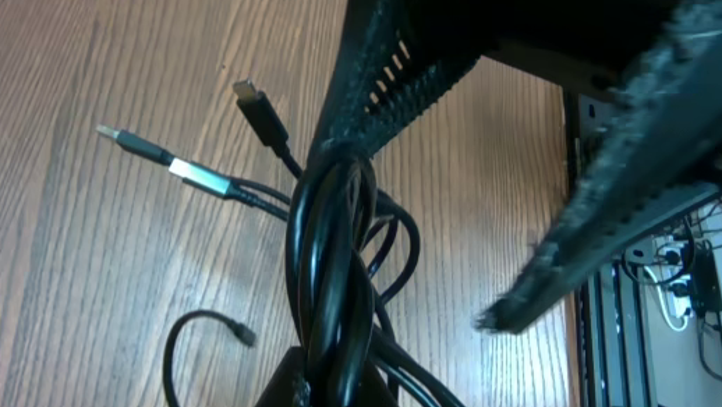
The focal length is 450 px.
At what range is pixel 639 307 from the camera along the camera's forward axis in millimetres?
430

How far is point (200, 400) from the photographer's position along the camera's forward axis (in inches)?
13.05

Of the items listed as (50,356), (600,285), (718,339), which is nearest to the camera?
(50,356)

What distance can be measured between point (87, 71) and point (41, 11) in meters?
0.077

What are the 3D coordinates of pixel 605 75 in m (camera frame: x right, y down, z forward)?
(0.071, -0.037, 0.135)

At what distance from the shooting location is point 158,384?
1.076 ft

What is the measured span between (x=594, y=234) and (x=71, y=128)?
1.354 ft

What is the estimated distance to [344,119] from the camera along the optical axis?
0.129 meters

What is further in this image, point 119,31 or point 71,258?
point 119,31

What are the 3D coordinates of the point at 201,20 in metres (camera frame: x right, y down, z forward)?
(-0.157, -0.180, 0.440)

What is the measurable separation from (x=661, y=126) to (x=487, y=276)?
0.355m

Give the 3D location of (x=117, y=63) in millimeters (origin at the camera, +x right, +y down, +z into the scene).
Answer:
(-224, -129, 405)

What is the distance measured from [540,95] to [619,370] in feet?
0.938

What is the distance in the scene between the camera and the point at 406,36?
0.443 feet

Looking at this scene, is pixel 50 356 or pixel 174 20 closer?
pixel 50 356

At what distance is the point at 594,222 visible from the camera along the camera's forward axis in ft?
0.301

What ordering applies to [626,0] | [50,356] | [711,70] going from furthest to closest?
[50,356] → [626,0] → [711,70]

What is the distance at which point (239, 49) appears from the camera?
1.440 feet

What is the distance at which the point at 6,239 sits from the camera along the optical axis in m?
0.335

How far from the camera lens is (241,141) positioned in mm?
408

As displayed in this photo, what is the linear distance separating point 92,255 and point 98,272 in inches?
0.57

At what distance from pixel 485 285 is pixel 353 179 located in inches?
13.68

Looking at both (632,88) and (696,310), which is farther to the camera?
(696,310)
